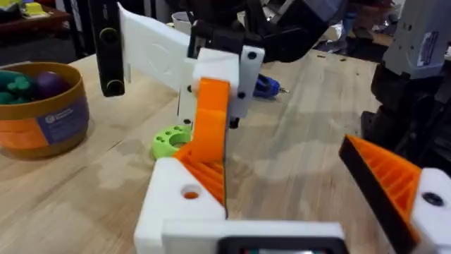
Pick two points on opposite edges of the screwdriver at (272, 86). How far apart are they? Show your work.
True size ≈ 4.0 cm
Endpoints: (269, 97), (275, 80)
Size in the image = √((275 − 269)² + (97 − 80)²) = 18 px
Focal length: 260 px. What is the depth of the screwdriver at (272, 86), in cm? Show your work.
Distance = focal length × true size / size in the image = 260 × 4.0 / 18 = 57.8 cm
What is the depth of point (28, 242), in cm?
28.1
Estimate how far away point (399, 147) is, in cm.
42.8
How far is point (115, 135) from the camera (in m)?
0.441
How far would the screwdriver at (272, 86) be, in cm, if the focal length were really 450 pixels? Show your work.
Distance = focal length × true size / size in the image = 450 × 4.0 / 18 = 100.0 cm
